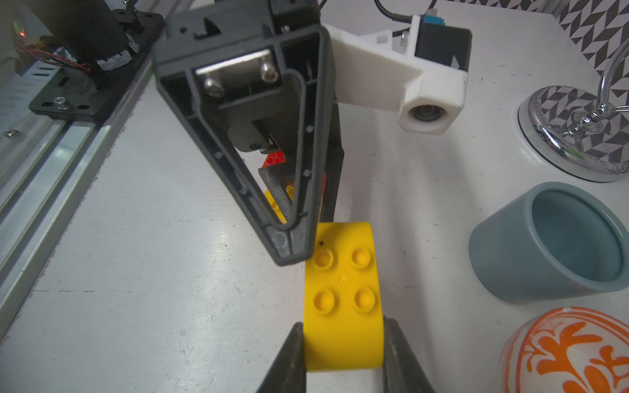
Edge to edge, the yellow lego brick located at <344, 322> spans 0.03m.
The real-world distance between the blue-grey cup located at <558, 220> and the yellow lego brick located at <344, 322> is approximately 0.20m.
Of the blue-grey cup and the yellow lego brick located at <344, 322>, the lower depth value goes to the yellow lego brick.
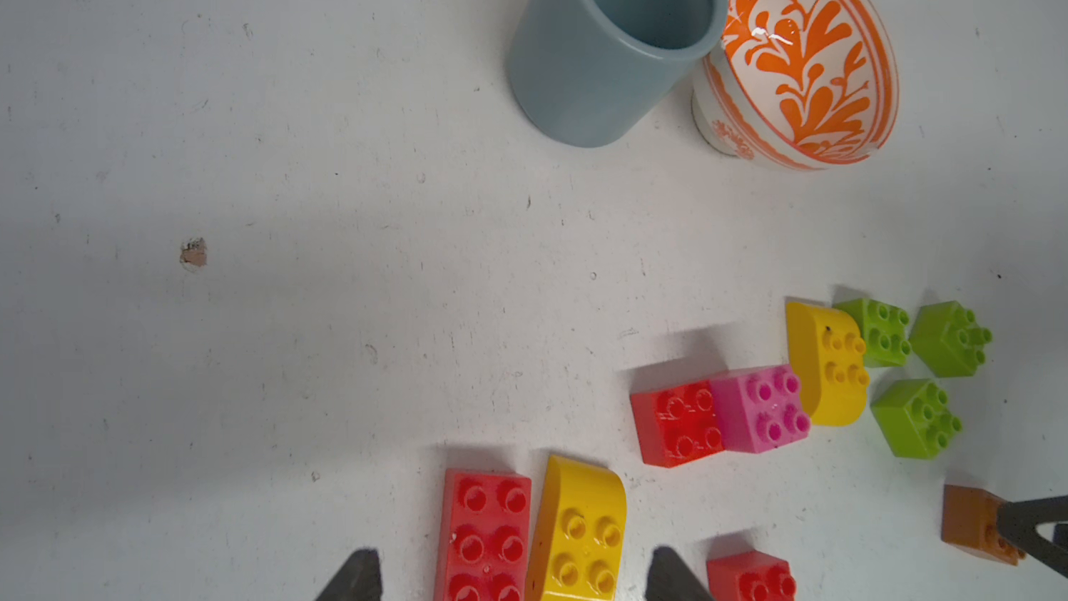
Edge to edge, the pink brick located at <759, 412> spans 0.04m.
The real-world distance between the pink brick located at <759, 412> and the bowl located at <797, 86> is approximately 0.19m.
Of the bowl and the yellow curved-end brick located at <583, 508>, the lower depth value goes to the yellow curved-end brick.
